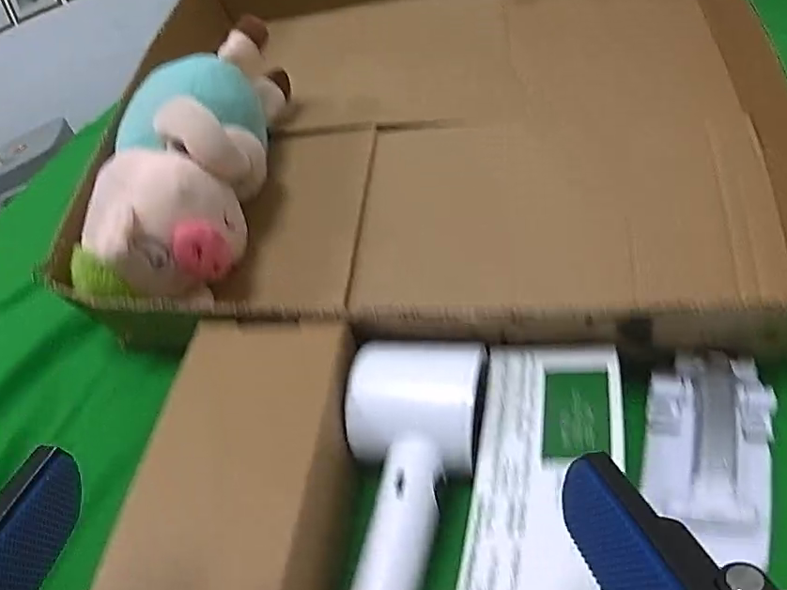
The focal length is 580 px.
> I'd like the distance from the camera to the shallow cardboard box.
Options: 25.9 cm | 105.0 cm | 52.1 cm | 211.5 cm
25.9 cm
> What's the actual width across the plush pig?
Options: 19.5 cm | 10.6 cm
10.6 cm
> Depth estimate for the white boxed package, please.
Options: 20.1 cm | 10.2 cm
20.1 cm
